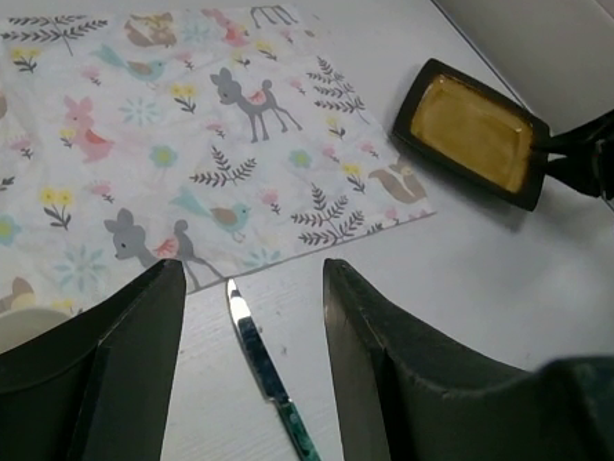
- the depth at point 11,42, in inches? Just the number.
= 20.2
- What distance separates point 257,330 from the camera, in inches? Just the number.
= 18.1
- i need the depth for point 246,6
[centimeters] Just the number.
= 69.3
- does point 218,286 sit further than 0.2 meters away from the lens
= yes
